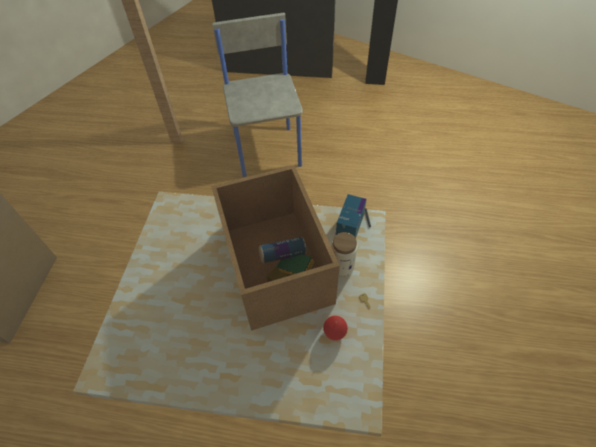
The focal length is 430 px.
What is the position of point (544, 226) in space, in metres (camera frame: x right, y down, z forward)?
(1.473, 0.016, 2.581)

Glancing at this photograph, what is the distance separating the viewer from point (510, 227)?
2581mm

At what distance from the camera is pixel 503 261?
2.444 m

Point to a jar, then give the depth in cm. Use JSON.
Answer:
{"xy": [345, 252], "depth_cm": 123.2}

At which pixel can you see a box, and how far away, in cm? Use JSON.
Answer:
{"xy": [351, 215], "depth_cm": 137.7}

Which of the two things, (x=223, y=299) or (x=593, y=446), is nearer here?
(x=223, y=299)

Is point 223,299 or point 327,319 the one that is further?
point 223,299

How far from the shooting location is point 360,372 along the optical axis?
116.4 cm

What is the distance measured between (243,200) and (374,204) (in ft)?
4.934

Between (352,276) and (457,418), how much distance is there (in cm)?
109.8

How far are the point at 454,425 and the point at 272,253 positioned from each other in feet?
4.367

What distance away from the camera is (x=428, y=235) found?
8.415 ft

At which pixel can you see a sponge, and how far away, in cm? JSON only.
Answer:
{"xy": [296, 264], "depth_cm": 125.4}

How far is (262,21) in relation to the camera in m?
2.487

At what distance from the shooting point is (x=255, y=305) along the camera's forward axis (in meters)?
1.133

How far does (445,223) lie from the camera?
8.575 feet

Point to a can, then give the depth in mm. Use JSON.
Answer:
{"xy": [282, 249], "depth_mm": 1242}

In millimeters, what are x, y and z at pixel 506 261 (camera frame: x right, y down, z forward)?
(1180, 213, 2444)

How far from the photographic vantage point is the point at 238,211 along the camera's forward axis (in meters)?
1.392

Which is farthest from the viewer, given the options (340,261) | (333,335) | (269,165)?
(269,165)

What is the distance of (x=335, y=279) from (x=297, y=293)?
10.9 centimetres
